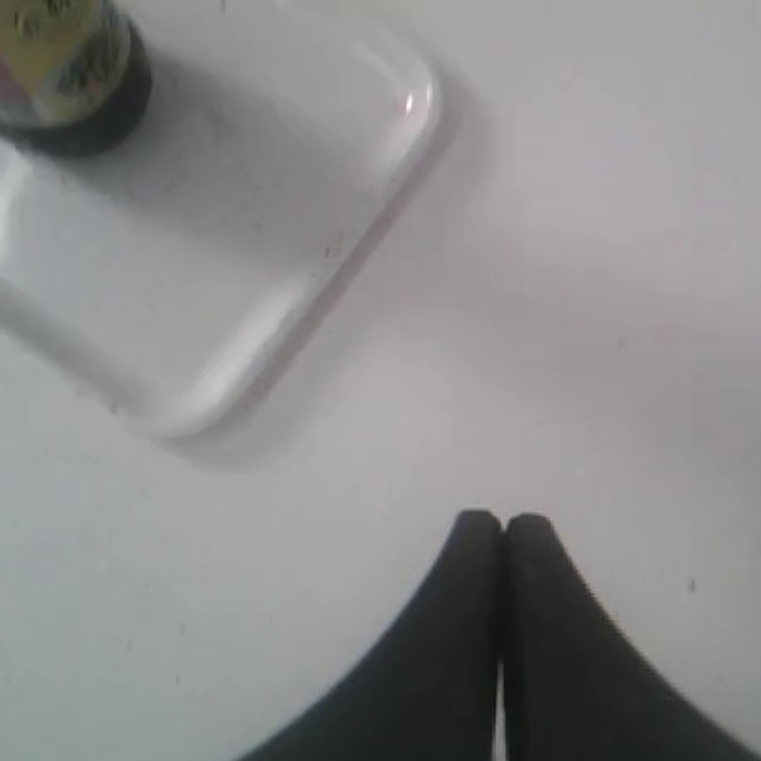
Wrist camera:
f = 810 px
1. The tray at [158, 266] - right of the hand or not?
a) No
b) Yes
a
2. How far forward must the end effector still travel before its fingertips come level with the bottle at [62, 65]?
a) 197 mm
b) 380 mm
a
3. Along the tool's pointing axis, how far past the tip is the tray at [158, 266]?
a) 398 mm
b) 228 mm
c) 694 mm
b
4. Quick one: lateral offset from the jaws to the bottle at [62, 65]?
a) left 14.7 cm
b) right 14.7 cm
a
